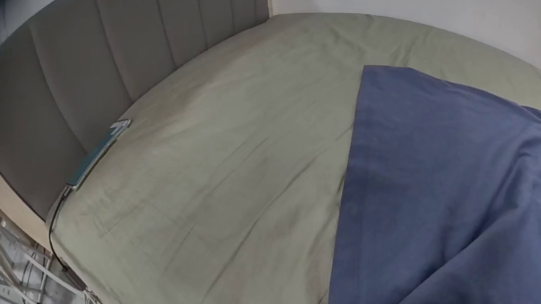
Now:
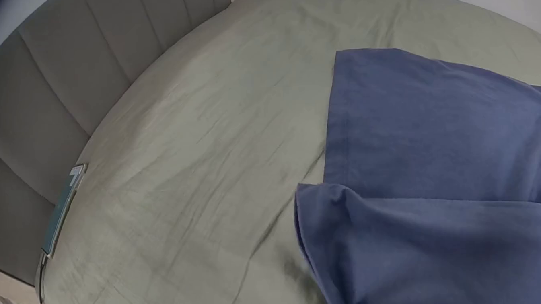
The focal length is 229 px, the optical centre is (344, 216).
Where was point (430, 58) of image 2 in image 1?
[437, 78]
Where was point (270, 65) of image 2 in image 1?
[310, 68]
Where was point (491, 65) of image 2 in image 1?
[488, 88]
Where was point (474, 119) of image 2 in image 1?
[467, 121]
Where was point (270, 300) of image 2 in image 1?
[302, 210]
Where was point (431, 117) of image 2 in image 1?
[433, 115]
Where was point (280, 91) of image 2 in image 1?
[318, 86]
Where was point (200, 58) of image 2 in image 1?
[246, 56]
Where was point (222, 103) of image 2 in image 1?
[270, 88]
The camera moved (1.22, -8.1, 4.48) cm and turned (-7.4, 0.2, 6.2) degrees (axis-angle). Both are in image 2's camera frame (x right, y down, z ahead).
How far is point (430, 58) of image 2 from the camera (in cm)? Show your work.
Match in image 1: (437, 78)
Lens distortion: too large to triangulate
Depth by eye ~ 26.8 cm
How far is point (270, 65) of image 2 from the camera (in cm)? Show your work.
Match in image 1: (310, 68)
Lens distortion: too large to triangulate
Depth by eye ~ 26.1 cm
